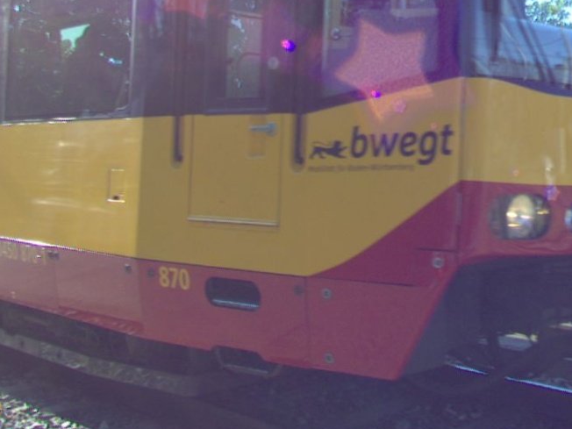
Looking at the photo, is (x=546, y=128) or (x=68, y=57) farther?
(x=68, y=57)

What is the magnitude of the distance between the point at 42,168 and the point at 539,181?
295 centimetres

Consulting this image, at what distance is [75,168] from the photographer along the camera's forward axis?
482 cm

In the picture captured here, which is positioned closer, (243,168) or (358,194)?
(358,194)

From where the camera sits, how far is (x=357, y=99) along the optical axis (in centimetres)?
343

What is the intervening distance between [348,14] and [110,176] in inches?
60.7

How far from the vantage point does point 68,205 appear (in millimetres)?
4864

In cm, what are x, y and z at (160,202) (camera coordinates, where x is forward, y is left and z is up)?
(418, 54, 6)

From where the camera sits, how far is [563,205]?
331 centimetres

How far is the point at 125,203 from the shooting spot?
4.39 meters

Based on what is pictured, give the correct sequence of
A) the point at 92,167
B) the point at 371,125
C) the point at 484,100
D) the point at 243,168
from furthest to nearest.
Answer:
1. the point at 92,167
2. the point at 243,168
3. the point at 371,125
4. the point at 484,100

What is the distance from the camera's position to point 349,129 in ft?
11.5

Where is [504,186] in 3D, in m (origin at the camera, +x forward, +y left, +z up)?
(3.16, -0.81, 0.10)

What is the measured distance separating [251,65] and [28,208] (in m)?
1.74

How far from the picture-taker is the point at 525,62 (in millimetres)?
3373

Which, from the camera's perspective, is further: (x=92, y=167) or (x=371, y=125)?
(x=92, y=167)

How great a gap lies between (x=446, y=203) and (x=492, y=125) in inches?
12.8

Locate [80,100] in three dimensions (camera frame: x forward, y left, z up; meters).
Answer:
(5.41, 1.16, 0.66)

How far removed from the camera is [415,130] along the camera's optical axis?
328 centimetres

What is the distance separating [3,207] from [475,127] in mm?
3286

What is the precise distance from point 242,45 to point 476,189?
4.83 ft

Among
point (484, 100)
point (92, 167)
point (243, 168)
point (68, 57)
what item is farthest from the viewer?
point (68, 57)

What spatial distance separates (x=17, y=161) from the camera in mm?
5367
